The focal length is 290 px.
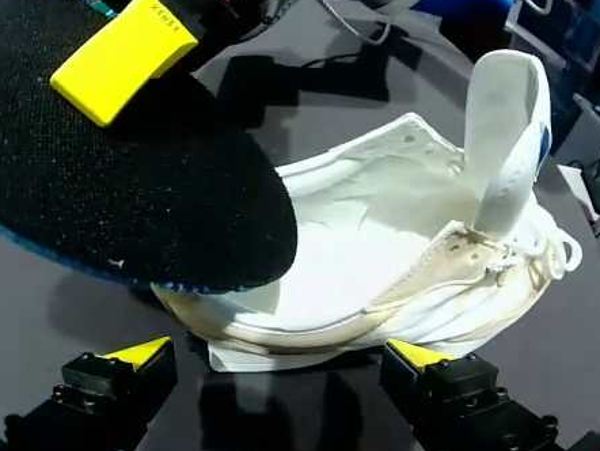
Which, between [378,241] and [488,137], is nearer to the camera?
[488,137]

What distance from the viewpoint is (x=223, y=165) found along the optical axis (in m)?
0.093

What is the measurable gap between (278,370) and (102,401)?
0.425 ft

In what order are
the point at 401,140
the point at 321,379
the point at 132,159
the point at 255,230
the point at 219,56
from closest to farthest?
the point at 132,159 < the point at 255,230 < the point at 401,140 < the point at 321,379 < the point at 219,56

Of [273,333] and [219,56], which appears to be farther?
[219,56]

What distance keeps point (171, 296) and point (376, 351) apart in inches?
5.29

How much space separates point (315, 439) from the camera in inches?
5.55

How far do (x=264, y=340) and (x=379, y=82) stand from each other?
0.371m

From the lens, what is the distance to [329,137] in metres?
0.282

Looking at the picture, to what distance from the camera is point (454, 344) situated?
0.152 m

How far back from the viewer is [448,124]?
31.1 cm

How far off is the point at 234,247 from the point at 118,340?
160mm

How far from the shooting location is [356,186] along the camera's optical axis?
0.146 meters

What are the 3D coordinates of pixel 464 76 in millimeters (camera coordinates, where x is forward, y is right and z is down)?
(403, 296, -270)

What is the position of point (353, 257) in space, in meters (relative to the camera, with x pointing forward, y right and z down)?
(0.179, 0.034, 0.020)

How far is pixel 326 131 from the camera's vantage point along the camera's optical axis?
0.287 meters

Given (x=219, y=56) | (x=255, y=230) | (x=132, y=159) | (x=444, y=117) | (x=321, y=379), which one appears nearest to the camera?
(x=132, y=159)

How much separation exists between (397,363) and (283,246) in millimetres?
62

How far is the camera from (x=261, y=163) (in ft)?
0.371

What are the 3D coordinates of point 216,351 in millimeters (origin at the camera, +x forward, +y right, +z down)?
(148, -47, 71)

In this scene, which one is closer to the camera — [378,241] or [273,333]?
[273,333]

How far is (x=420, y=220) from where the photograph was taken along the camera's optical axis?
0.162 metres

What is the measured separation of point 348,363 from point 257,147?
0.141 m
